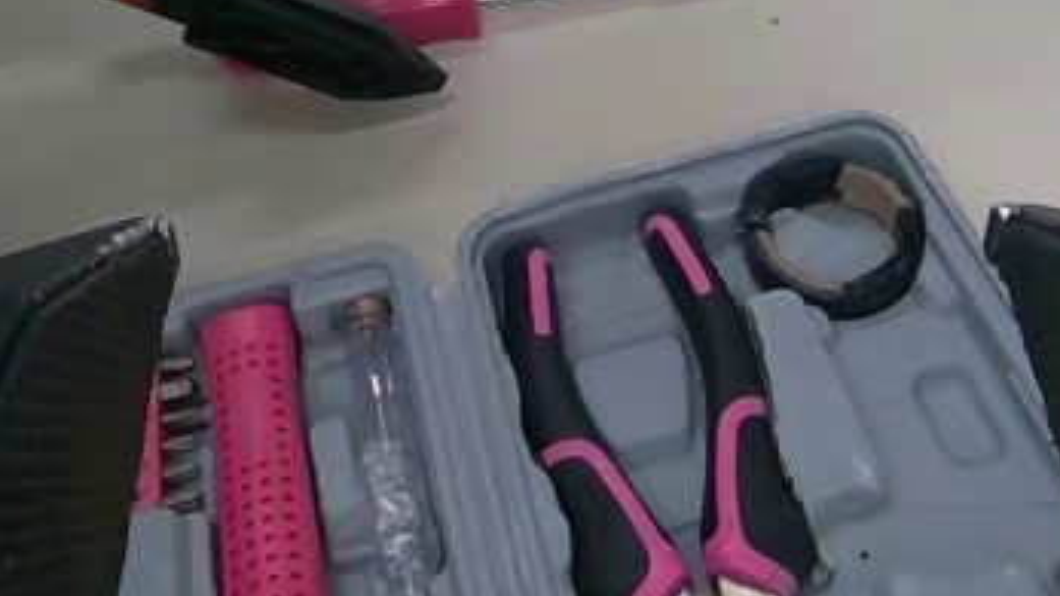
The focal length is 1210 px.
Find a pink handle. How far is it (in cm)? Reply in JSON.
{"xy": [267, 508], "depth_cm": 26.4}
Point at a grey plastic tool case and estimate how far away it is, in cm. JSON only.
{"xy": [905, 408], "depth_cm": 26.7}
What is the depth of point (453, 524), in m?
0.258
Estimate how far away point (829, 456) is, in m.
0.255
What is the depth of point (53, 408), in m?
0.075
